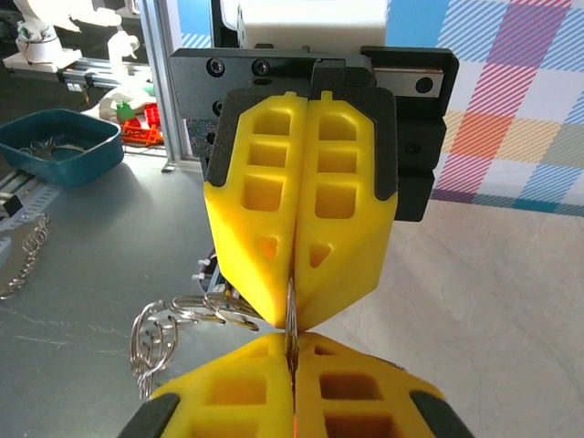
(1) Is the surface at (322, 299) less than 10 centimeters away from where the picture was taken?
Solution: Yes.
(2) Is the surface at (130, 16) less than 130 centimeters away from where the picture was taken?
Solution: Yes.
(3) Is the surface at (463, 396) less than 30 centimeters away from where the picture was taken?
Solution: No.
